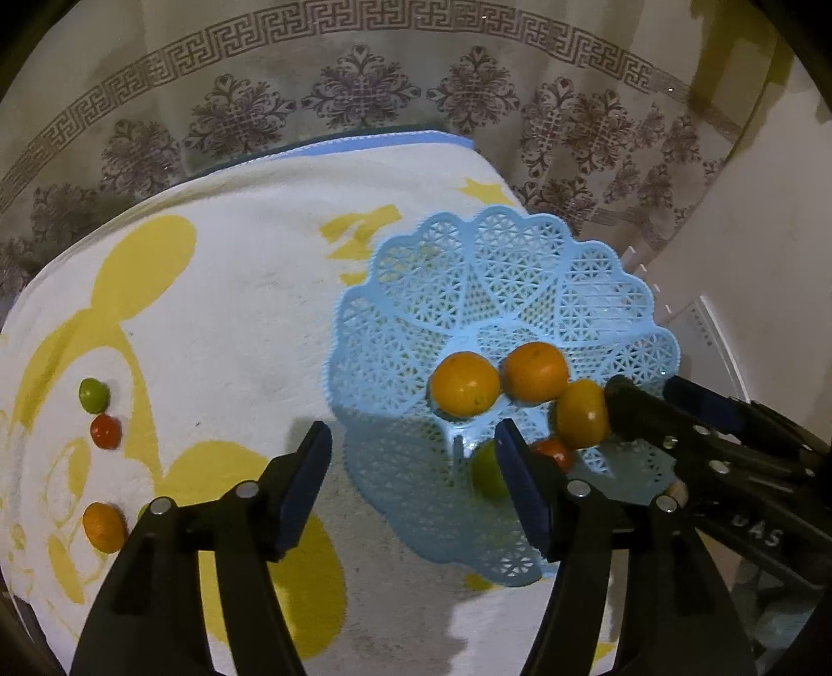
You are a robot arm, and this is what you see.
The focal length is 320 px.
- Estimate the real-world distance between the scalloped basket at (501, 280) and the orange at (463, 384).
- approximately 0.090 m
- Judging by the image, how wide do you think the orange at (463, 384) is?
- approximately 0.036 m
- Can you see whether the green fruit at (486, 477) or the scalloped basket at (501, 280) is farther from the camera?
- the scalloped basket
